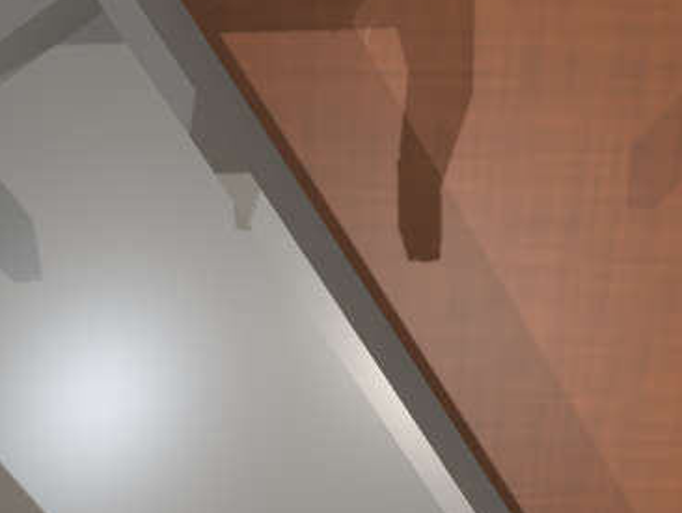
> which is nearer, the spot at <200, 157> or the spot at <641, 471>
the spot at <200, 157>
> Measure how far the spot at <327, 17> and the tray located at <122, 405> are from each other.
11.9 centimeters
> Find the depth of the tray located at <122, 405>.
22.8 centimeters
